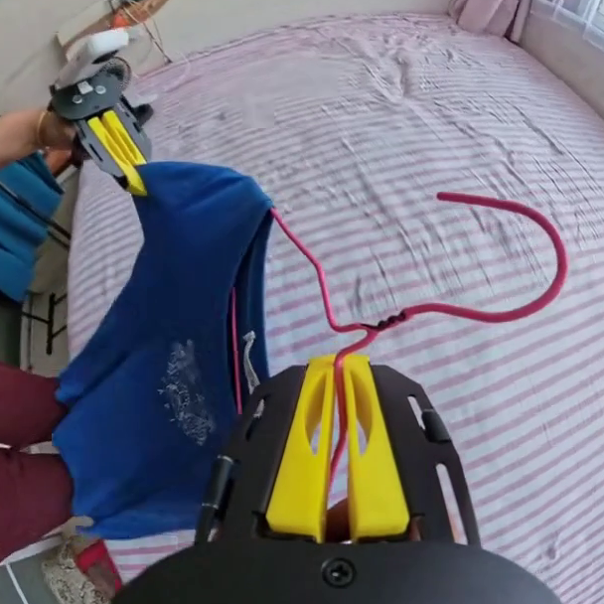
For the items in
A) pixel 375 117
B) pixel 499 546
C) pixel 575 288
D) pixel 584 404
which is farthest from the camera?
pixel 375 117

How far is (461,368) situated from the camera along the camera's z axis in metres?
0.366

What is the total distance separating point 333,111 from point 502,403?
746 millimetres

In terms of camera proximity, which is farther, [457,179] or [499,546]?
[457,179]

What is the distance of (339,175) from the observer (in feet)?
1.802

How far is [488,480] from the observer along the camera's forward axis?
0.294 metres

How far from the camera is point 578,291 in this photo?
36.6 cm

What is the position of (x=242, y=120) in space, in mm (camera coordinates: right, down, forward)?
(-169, -492, 678)

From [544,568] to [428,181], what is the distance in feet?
2.539

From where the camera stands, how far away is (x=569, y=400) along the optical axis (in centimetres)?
30.7

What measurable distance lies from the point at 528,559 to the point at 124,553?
74.3cm

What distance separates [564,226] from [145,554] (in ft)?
3.474

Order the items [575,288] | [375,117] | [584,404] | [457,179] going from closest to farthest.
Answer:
[584,404] → [575,288] → [457,179] → [375,117]

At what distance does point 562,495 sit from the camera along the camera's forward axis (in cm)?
24.7

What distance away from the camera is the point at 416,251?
450mm

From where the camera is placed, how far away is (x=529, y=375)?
1.113 ft

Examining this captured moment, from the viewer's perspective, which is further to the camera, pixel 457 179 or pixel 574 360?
pixel 457 179

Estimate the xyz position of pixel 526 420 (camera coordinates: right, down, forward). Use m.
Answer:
(0.351, 0.173, 0.315)

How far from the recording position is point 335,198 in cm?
52.9

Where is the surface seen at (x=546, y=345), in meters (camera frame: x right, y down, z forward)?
(0.412, 0.054, 0.349)

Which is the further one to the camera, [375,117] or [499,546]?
[375,117]

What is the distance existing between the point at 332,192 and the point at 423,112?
0.372 metres

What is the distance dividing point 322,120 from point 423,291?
0.503 meters
